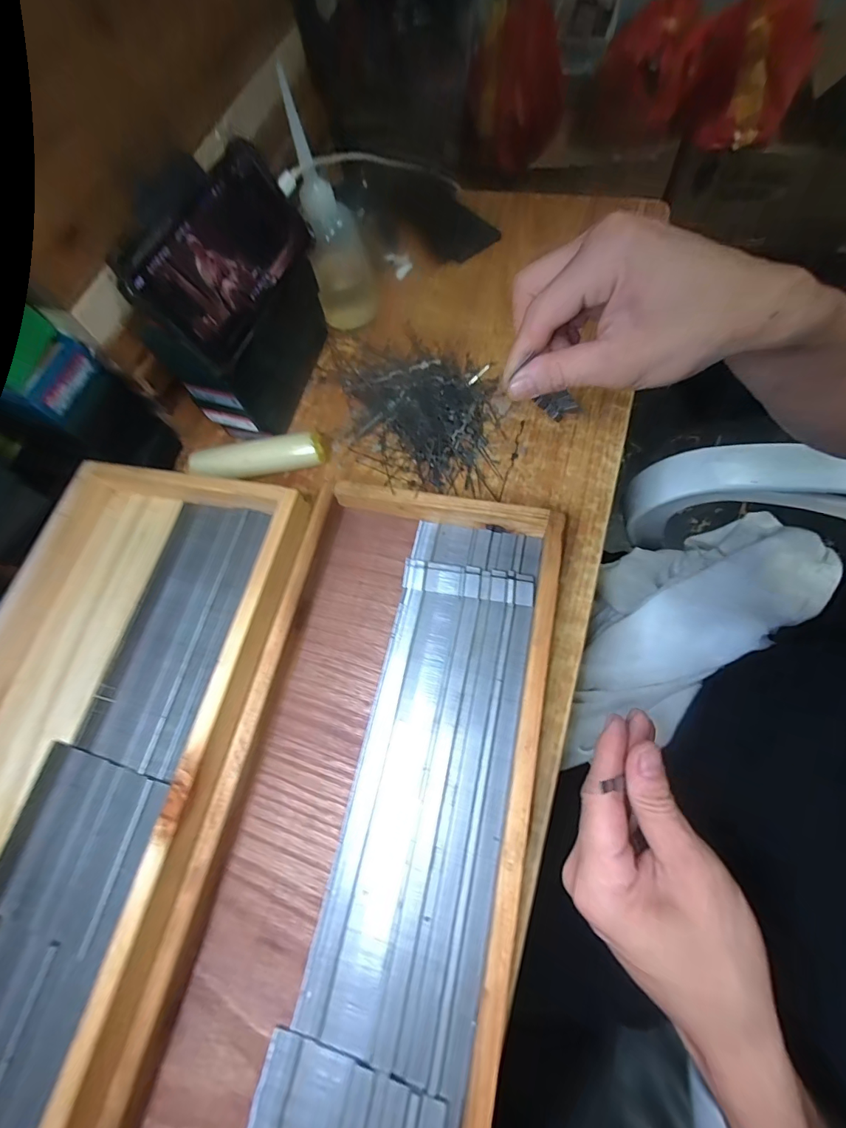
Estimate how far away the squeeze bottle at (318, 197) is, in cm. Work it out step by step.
Edges: (280, 63), (348, 332)
Physical size across the line of sight: about 26.0 cm
Size in the image = sqrt((348 - 280)^2 + (332 - 63)^2) = 277 px
Focal length: about 420 px
Distance = focal length * physical size / size in the image = 420 * 26.0 / 277 = 39.4 cm
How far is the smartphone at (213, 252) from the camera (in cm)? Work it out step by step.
Edges: (260, 153), (135, 308)
Physical size across the line of sight: about 13.8 cm
Size in the image = sqrt((260 - 135)^2 + (308 - 153)^2) = 199 px
Distance = focal length * physical size / size in the image = 420 * 13.8 / 199 = 29.1 cm
